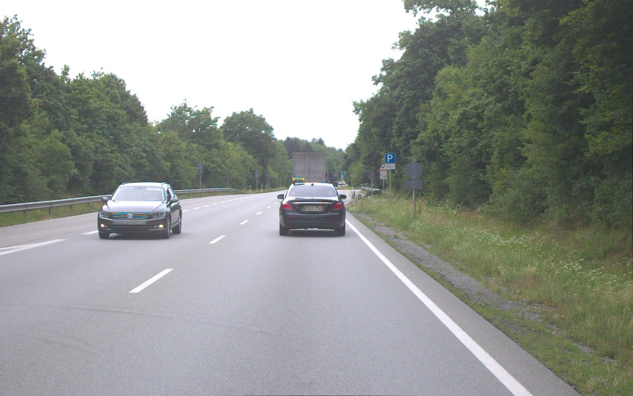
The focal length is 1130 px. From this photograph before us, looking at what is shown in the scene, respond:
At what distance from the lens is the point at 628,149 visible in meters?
24.5

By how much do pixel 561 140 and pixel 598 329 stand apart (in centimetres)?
2132

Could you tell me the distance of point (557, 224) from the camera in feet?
109

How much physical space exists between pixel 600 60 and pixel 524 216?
14073 millimetres

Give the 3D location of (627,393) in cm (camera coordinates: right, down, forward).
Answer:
(224, 142, 811)

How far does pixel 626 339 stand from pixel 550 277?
6.99 metres

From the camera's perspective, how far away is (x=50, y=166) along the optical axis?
57.9m

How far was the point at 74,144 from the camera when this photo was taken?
6387 cm

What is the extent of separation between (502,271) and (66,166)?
5076 centimetres

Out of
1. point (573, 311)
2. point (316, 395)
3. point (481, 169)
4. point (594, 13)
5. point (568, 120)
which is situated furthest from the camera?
point (481, 169)

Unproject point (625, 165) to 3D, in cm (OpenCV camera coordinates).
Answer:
(748, -68, 2715)

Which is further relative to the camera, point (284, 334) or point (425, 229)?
point (425, 229)

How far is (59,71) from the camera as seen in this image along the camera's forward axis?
7323 centimetres

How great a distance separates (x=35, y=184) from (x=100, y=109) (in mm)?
23590

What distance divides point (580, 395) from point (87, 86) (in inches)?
2898

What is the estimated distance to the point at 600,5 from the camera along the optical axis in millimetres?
20535

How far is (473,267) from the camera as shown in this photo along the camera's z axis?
20.1m

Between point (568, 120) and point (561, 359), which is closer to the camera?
point (561, 359)

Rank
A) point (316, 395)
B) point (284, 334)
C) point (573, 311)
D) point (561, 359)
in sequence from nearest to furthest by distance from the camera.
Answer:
point (316, 395) < point (561, 359) < point (284, 334) < point (573, 311)

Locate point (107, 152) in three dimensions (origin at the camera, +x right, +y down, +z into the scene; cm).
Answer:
(-1405, -277, 7673)

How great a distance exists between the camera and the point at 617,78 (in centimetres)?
2347

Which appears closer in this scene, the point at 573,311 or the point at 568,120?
the point at 573,311

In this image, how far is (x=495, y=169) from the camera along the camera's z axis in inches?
2138
